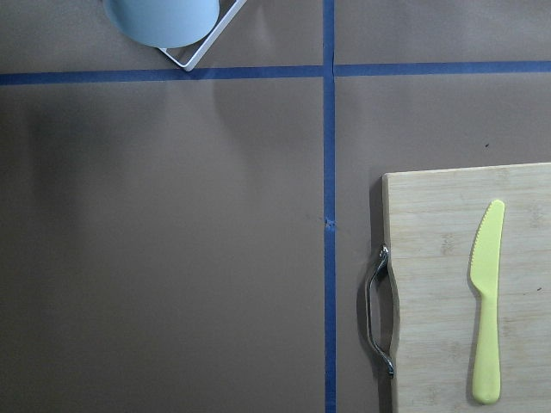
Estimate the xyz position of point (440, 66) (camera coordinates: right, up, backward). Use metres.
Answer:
(0.138, 0.119, -0.336)

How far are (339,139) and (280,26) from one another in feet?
0.352

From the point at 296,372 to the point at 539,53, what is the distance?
1.116ft

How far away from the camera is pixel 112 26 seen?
33.8cm

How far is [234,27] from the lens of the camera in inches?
13.25

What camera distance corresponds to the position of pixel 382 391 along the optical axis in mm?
348

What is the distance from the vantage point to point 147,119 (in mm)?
339

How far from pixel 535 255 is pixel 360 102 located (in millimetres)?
190

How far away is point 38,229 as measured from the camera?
34.3cm

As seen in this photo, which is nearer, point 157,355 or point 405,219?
point 405,219

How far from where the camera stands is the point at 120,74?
0.338 m

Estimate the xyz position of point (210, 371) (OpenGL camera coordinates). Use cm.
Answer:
(-5.7, -14.1, -34.8)

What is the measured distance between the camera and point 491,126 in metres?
0.336

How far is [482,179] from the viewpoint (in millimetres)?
323

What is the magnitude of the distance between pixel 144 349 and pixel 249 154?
0.192 metres

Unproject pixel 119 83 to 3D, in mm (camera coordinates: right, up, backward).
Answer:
(-132, 107, -339)

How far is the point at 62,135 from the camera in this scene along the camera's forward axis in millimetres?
340

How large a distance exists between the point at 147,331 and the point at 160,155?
15.2cm

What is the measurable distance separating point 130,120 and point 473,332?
1.103ft
